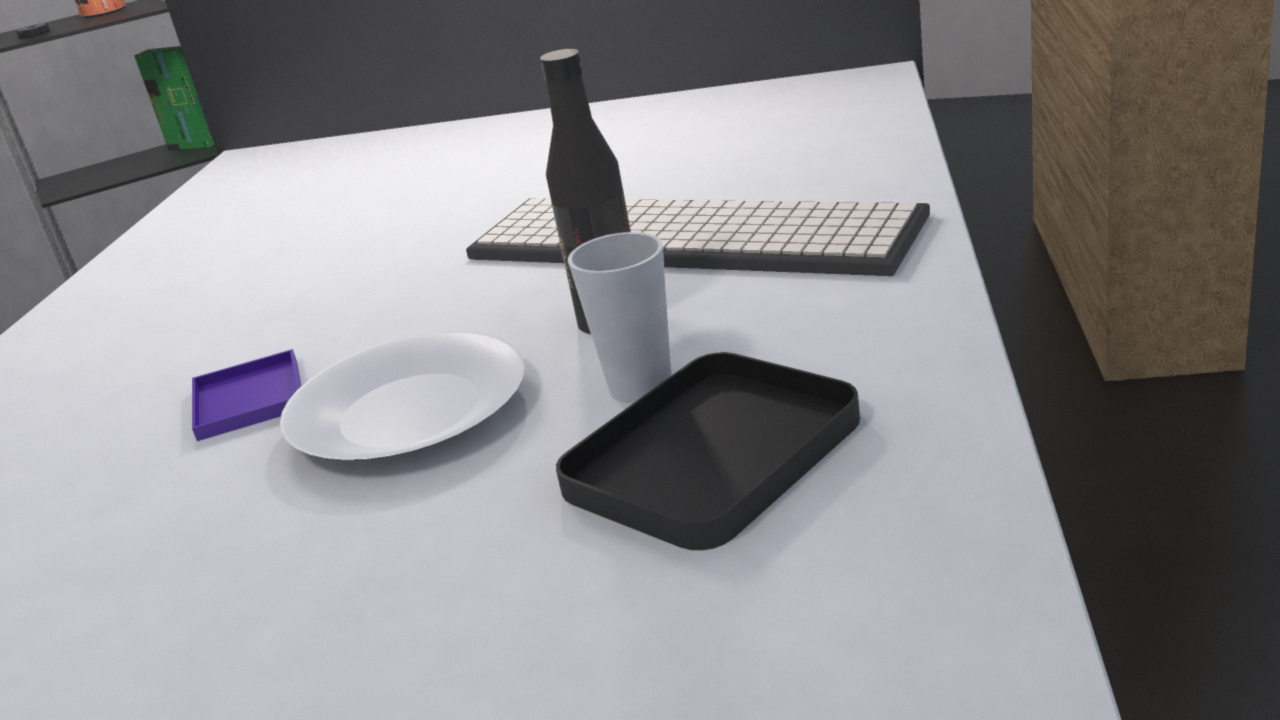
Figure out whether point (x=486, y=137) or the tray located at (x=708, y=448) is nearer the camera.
tray located at (x=708, y=448)
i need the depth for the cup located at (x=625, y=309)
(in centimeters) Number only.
86.6
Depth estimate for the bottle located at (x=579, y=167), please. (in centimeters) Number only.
95.4
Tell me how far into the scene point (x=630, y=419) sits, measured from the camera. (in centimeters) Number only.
86.7
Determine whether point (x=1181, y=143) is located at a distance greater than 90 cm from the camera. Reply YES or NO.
YES
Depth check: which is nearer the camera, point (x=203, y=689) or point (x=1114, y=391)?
point (x=203, y=689)
